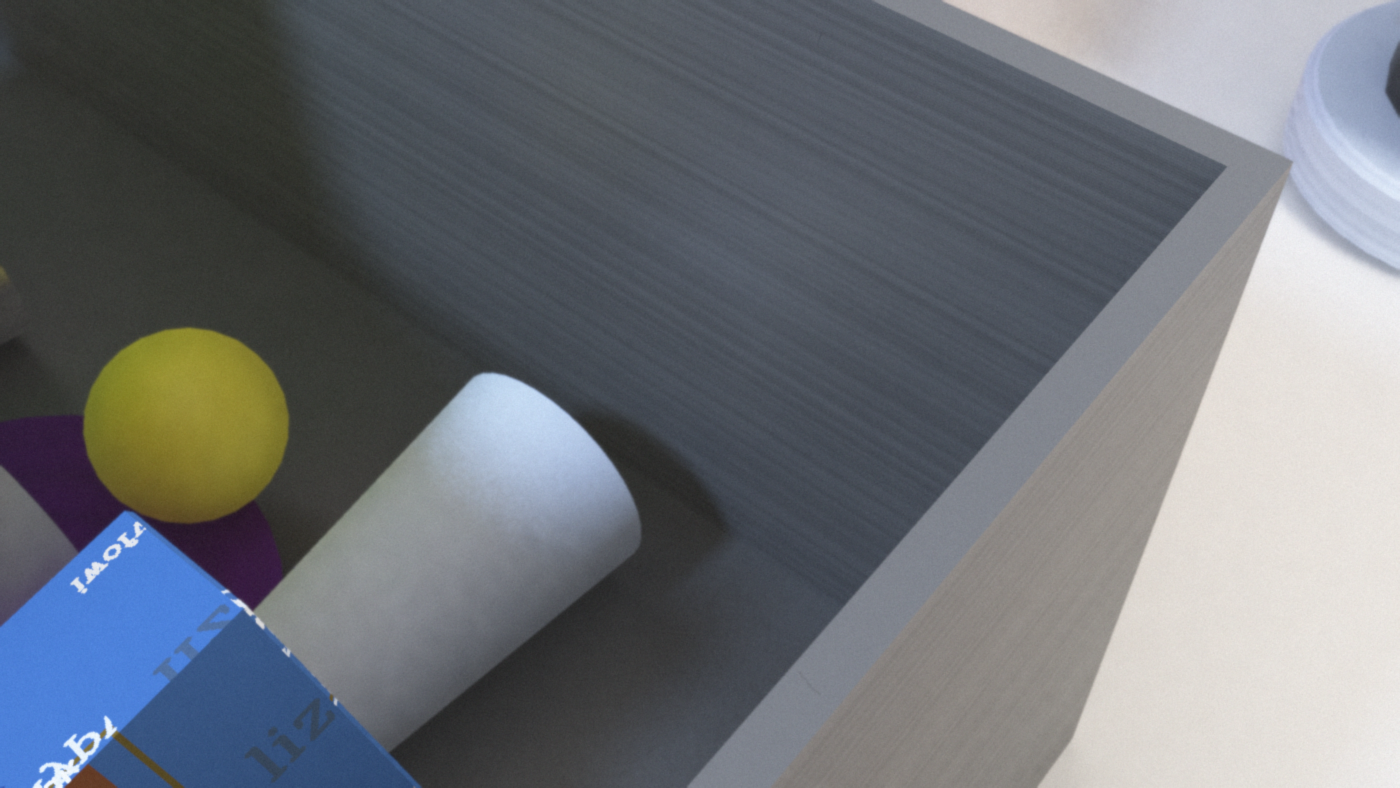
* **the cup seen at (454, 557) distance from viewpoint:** 41 cm
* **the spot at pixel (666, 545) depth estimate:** 48 cm
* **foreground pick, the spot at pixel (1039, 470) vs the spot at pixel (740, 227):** the spot at pixel (1039, 470)
